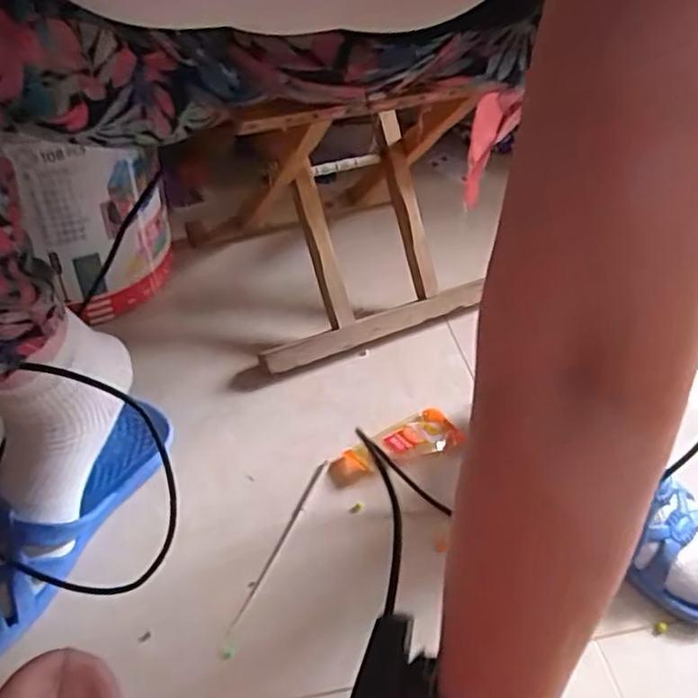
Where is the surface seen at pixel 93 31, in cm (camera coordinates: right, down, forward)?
(-12.4, -15.4, 32.5)

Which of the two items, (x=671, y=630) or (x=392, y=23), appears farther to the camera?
(x=671, y=630)

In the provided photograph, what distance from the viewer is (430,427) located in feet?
2.081

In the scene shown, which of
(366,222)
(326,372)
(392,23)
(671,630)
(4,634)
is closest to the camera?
(392,23)

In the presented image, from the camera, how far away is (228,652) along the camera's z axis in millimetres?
493

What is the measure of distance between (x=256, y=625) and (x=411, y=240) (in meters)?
0.430

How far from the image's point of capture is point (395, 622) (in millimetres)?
343

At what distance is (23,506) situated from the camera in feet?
1.608

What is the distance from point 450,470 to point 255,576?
20.4 cm

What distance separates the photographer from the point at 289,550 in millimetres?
554

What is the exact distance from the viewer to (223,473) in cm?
59.6

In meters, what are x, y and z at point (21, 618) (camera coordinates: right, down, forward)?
(-0.235, 0.193, 0.480)

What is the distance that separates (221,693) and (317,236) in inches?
16.70

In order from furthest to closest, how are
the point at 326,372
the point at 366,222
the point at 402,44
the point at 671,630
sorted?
1. the point at 366,222
2. the point at 326,372
3. the point at 671,630
4. the point at 402,44

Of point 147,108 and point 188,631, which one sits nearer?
point 147,108

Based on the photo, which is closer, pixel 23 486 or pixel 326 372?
pixel 23 486

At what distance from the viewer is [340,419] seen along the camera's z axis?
0.654 m

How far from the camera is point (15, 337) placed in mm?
404

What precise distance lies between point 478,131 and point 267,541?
1.581 feet

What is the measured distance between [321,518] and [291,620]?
0.091 metres

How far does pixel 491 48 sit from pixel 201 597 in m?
0.449

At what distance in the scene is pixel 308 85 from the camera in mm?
406

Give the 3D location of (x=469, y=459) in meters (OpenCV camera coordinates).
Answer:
(0.055, 0.050, 0.306)
